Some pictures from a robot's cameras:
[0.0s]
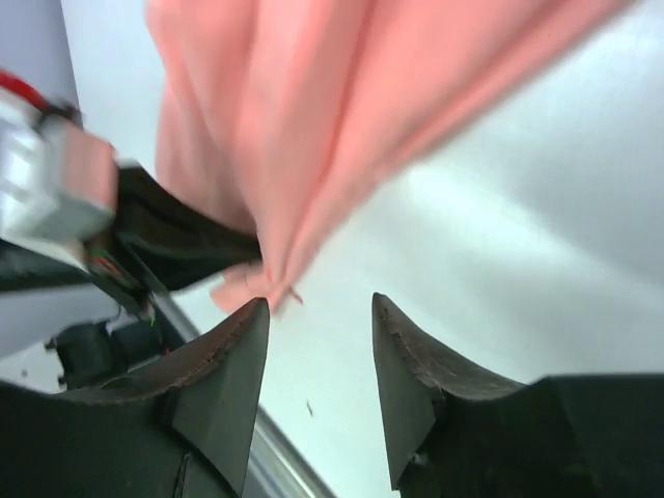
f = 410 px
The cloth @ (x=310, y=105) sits 21.8 centimeters from the camera.
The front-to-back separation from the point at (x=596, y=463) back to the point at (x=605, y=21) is 10.8 centimeters.
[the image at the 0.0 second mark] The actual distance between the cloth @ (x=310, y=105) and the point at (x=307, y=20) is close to 4.1 centimeters.
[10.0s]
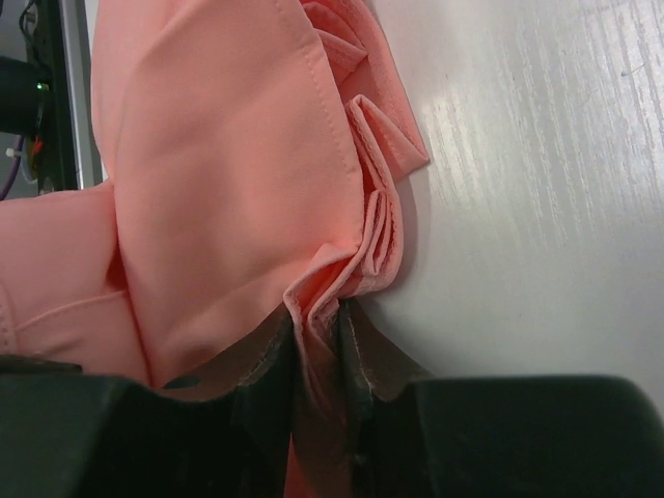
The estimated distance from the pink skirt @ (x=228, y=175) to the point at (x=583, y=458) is 14.4 centimeters.
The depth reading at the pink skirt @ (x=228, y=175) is 15.4 centimeters.
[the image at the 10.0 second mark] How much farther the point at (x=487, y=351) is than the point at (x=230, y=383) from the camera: 4.2 centimeters.
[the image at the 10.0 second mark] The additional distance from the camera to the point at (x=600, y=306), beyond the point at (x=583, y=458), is 6.7 centimeters.
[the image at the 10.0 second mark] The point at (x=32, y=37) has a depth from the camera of 35.6 centimeters.
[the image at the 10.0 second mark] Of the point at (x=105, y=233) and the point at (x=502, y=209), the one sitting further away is the point at (x=105, y=233).
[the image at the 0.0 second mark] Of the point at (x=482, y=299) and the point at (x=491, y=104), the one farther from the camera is the point at (x=482, y=299).
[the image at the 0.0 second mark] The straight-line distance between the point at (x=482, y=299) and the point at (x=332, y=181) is 10.9 centimeters.
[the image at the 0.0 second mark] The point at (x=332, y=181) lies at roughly 24.7 centimeters from the camera.
